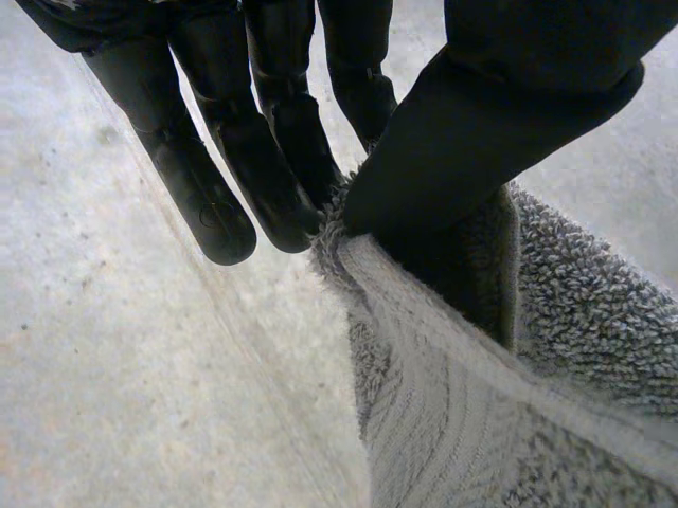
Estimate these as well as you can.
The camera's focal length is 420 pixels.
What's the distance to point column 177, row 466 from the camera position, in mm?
595 mm
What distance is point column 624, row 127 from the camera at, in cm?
104.8 cm
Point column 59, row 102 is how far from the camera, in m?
0.772 m
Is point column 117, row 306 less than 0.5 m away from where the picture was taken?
no
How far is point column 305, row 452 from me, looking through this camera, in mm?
643 mm
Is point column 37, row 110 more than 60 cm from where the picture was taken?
yes
